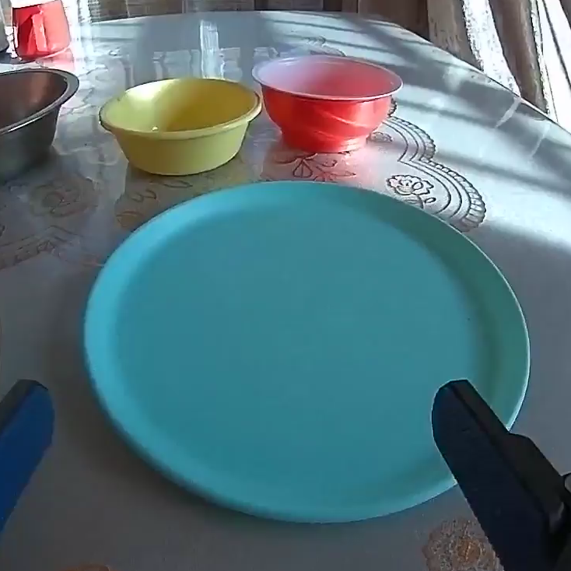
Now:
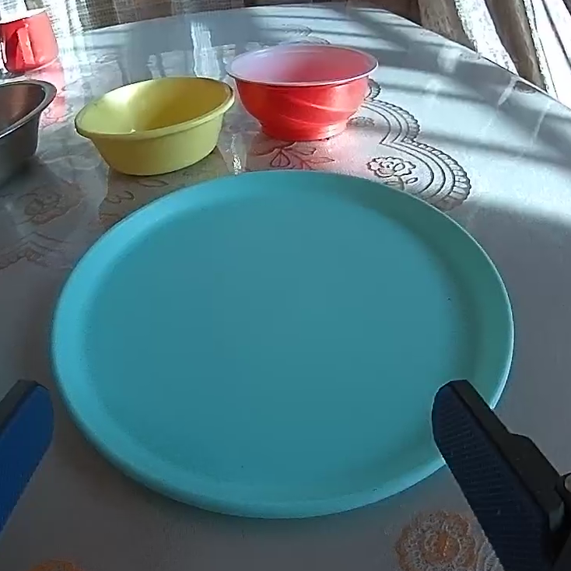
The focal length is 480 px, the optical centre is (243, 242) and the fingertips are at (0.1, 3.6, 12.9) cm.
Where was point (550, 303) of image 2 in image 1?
[560, 328]
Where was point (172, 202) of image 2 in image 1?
[200, 206]
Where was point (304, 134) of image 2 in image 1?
[326, 146]
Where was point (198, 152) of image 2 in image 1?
[221, 157]
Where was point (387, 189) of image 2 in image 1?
[408, 207]
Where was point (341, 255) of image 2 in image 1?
[366, 270]
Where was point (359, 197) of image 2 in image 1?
[383, 214]
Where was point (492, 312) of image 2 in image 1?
[509, 334]
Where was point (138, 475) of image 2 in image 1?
[177, 478]
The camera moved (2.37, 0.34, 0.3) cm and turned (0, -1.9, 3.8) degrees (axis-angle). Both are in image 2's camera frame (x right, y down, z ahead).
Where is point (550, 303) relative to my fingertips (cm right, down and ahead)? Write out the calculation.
In image 1: (560, 328)
Lens distortion: too large to triangulate
Depth ≈ 20.0 cm
Right of the camera ≈ 15.1 cm
Down from the camera ≈ 3.0 cm
Offset = (right, down, depth) − fingertips = (15.1, 3.0, 20.0) − (0.1, 3.6, 12.9) = (15.0, -0.6, 7.1) cm
Would the fingertips close on that exact spot? no
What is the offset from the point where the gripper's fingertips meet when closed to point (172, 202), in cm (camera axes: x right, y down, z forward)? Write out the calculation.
In image 1: (200, 206)
Lens distortion: small
Without the rotation = (200, 206) rotated by (0, 1.9, -3.8) degrees = (214, 208)
Disparity in x = 214 − 172 = 42 px
Pixels from centre = 214 − 243 = -29 px
Depth = (focal length × move right − pixels from centre × move ahead) / disparity = (480 × 2.37 − (-29) × 0.3) / 42 = (1137.6 − (-8.7)) / 42 = 1146.3 / 42 = 27.3 cm
Right of the camera = (x − centre x) × depth / focal length = (172 − 243) × 27.3 / 480 = -4.0 cm
Down from the camera = (y − centre y) × depth / focal length = (202 − 242) × 27.3 / 480 = -2.3 cm
Offset = (right, down, depth) − fingertips = (-4.0, -2.3, 27.3) − (0.1, 3.6, 12.9) = (-4.1, -5.9, 14.4) cm
Would the fingertips close on that exact spot? no
